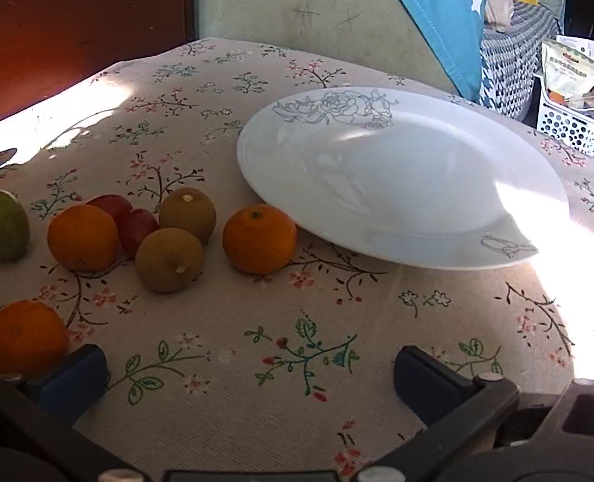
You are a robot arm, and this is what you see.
Of the spot at [258, 218] and the orange at pixel [25, 334], the one farther from the camera is the spot at [258, 218].
The distance separating the spot at [37, 114] and the spot at [334, 32] is roughly 292 millimetres.
Straight-line distance, the spot at [410, 176] to the orange at pixel [25, 334]: 219 millimetres.
The spot at [441, 58] is at a depth of 362 millimetres.
Depth comparison of the spot at [37, 114] and the spot at [422, 226]: the farther is the spot at [37, 114].
From the viewpoint of this photo, the spot at [459, 330] is 175 millimetres away.
